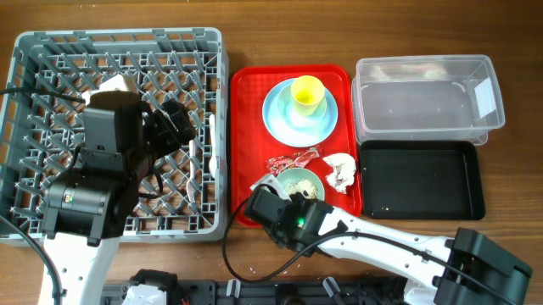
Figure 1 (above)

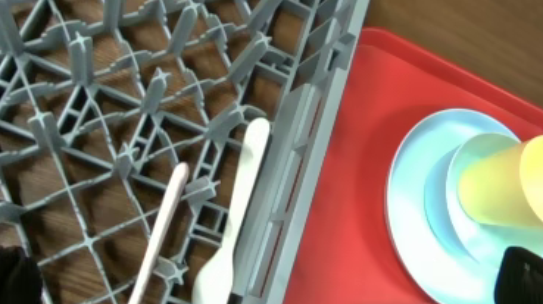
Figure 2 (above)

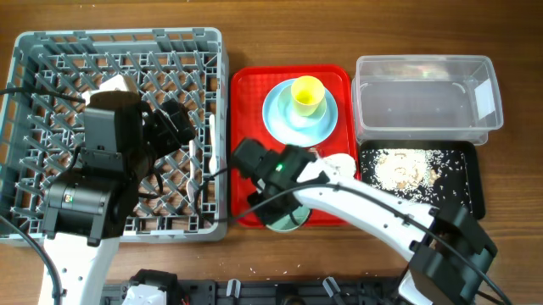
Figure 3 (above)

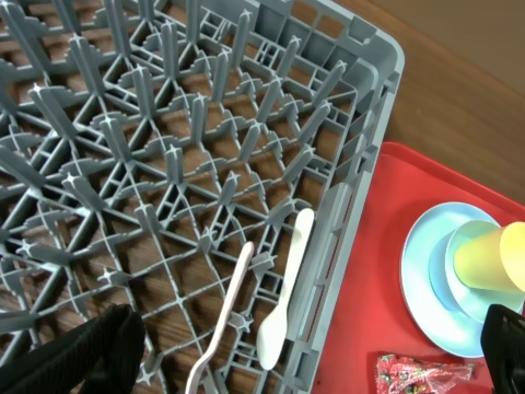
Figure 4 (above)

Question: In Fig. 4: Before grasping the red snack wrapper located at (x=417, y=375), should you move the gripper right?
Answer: Yep.

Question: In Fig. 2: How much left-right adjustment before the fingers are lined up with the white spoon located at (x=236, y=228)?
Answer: Left by 23 mm.

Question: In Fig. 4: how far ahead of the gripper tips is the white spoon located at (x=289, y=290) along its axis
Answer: Approximately 199 mm.

